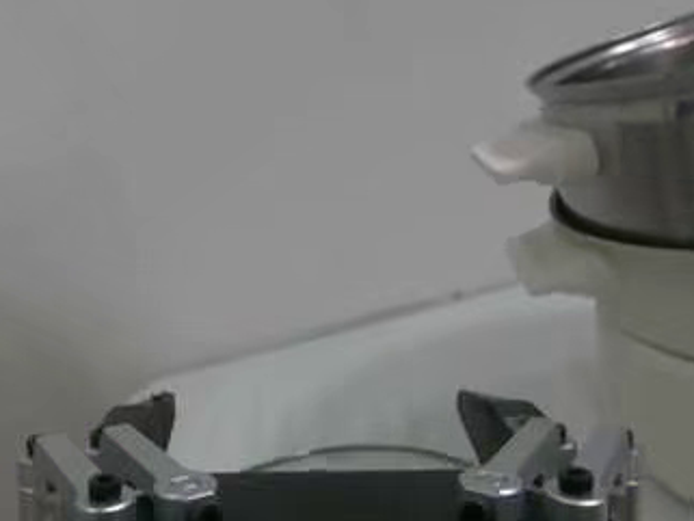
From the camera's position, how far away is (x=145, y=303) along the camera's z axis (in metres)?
0.732

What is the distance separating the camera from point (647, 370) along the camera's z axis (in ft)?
1.175

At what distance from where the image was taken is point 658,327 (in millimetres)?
339

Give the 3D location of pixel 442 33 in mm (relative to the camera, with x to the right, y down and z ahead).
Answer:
(85, -208, 654)

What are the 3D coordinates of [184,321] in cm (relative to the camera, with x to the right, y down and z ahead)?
(-17.2, 6.3, 73.7)

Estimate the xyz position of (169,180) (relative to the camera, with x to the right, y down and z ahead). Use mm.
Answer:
(-178, -80, 695)

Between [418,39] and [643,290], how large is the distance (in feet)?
1.292

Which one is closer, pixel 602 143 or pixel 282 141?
pixel 602 143

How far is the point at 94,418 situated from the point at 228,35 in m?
0.438

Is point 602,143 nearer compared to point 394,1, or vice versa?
point 602,143

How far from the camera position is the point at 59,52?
0.659 m

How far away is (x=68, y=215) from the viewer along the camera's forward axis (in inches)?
27.76

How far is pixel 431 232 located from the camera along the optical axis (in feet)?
2.329

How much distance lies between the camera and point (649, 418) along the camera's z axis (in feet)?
1.210

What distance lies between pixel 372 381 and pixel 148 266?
0.273 meters

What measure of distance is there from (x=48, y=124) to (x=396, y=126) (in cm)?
34.3

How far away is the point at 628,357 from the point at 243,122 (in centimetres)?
43.1

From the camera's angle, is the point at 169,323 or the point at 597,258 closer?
the point at 597,258

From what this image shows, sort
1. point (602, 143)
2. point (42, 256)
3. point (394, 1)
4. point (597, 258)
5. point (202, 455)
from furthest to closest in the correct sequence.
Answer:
1. point (42, 256)
2. point (394, 1)
3. point (202, 455)
4. point (597, 258)
5. point (602, 143)

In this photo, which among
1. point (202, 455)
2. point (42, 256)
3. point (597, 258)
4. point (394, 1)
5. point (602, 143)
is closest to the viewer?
point (602, 143)

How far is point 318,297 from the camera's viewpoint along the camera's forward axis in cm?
73.0

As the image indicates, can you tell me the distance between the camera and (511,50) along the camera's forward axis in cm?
65.9

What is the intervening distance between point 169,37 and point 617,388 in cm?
49.3
